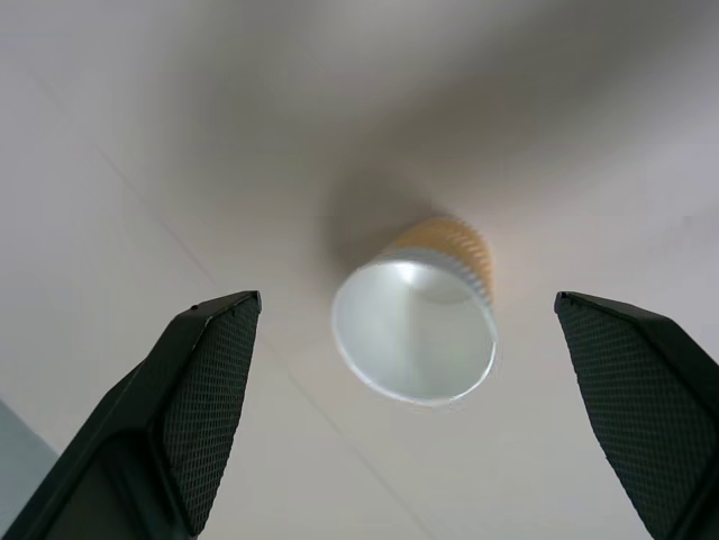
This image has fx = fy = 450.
From where the picture was taken, point (657, 317) is about three inches away.
The distance separating point (361, 455) and point (419, 82) is roughly twelve inches.
Seen from the camera, of point (361, 455) and point (392, 62) the further one is point (361, 455).
Relative to the camera, point (5, 406) sits at a depth of twenty-one inches.
